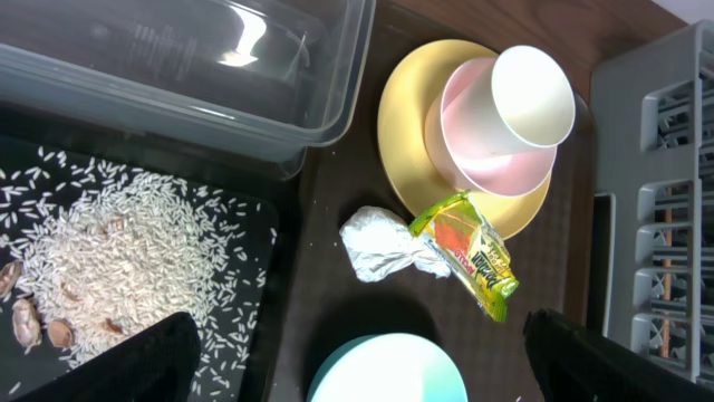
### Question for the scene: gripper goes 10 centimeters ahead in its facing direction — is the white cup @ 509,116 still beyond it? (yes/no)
yes

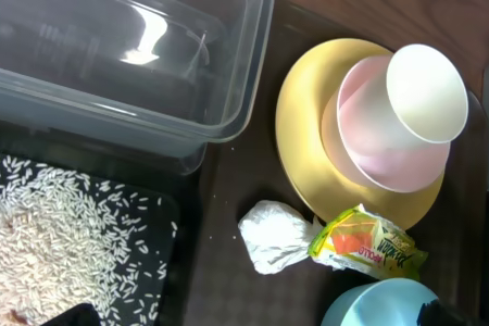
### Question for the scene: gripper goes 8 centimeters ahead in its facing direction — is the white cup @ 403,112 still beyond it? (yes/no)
yes

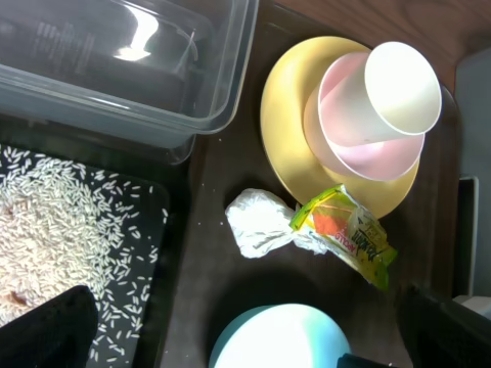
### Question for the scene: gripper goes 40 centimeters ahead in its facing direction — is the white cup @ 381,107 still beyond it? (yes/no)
no

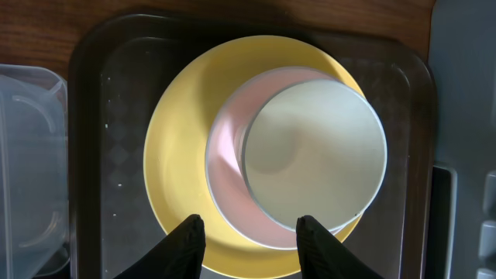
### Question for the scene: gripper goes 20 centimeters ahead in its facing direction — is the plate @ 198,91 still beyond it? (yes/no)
no

